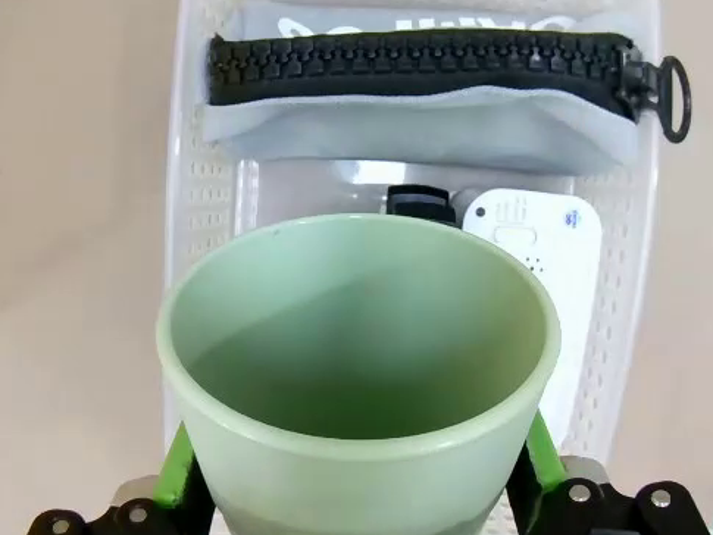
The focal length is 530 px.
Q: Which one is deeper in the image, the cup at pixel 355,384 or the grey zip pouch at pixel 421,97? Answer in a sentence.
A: When the grey zip pouch at pixel 421,97 and the cup at pixel 355,384 are compared by camera distance, the farther is the grey zip pouch.
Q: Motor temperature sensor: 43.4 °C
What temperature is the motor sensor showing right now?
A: The motor temperature sensor reads 43.4 °C.
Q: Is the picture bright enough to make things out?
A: Yes, it's well lit
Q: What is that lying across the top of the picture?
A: It's a grey pouch with a chunky black zip.
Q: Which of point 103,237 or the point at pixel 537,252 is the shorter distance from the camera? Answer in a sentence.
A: Between the point at pixel 537,252 and point 103,237, the nearer to the camera turns out to be the point at pixel 537,252.
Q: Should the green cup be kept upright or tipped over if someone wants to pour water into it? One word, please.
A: Upright
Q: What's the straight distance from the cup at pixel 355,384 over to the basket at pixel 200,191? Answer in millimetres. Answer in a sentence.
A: The distance from the cup at pixel 355,384 to the basket at pixel 200,191 is 147 mm.
